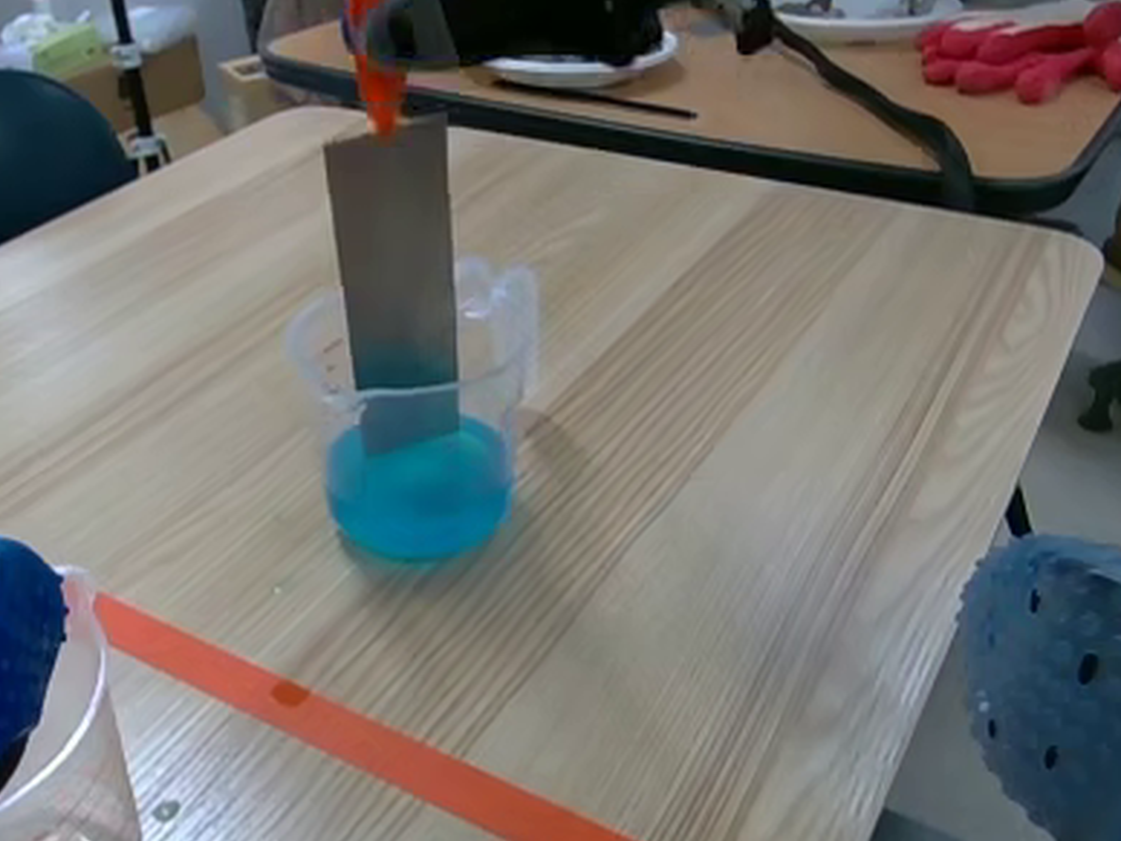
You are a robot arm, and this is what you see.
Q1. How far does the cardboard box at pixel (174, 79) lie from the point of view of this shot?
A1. 231.5cm

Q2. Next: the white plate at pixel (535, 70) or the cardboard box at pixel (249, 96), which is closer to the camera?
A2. The white plate

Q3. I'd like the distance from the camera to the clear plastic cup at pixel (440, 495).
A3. 43.2cm

